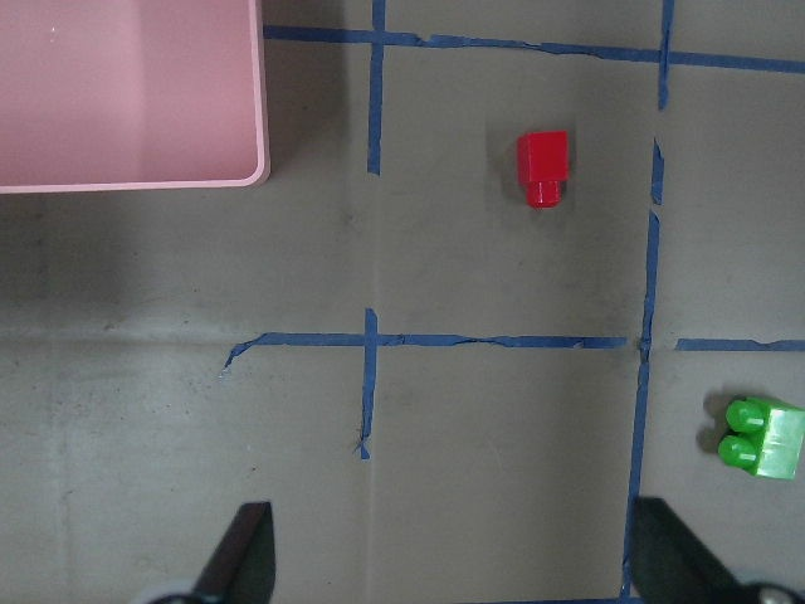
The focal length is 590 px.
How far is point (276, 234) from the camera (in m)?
0.464
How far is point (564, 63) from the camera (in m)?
0.471
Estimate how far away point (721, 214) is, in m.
0.499
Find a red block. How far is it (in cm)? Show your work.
Pixel: (544, 164)
Edges: (543, 132), (543, 206)
Apparent span = 206 - 132 = 74 px
True span ≈ 5.6 cm
Distance from the camera = focal length * true span / apparent span = 590 * 5.6 / 74 = 44.6 cm
